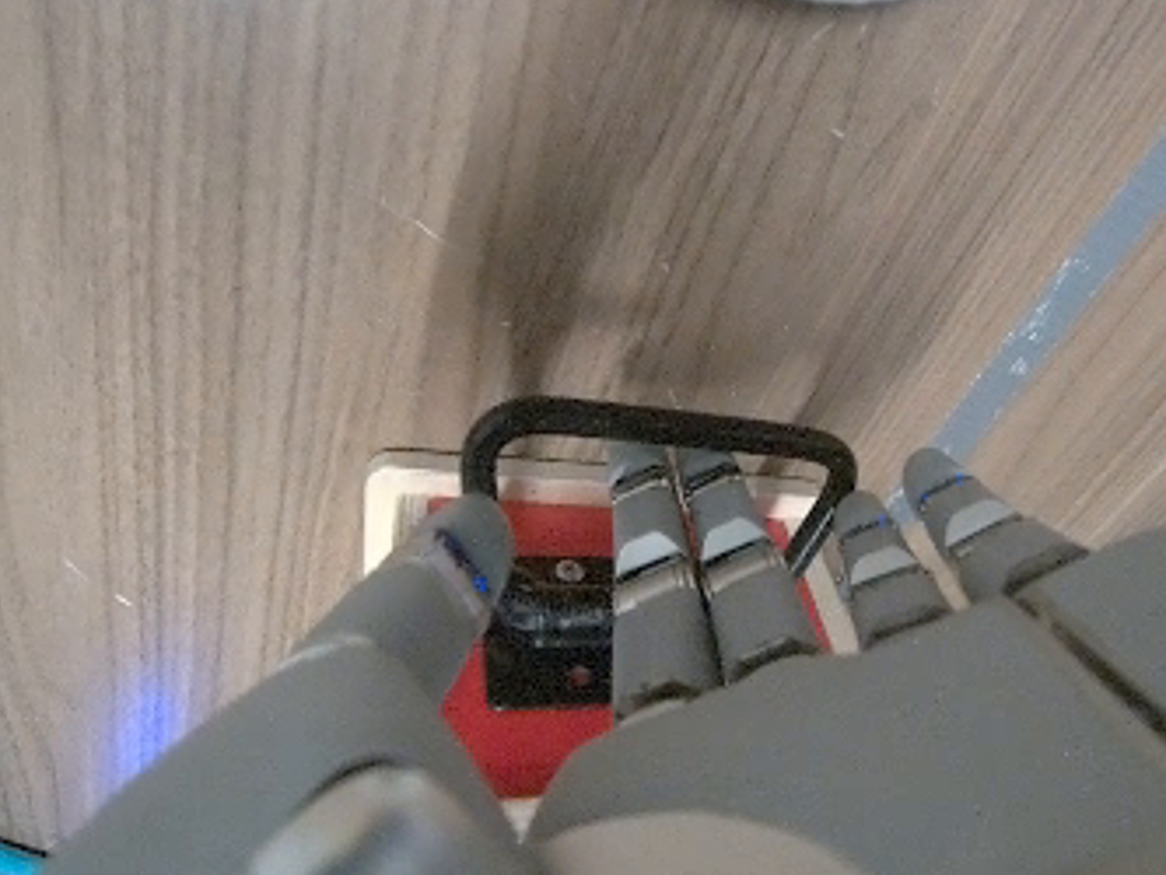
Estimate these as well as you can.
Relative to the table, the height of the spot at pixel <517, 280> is zero millimetres.
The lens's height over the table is one hundred seventy-nine millimetres.
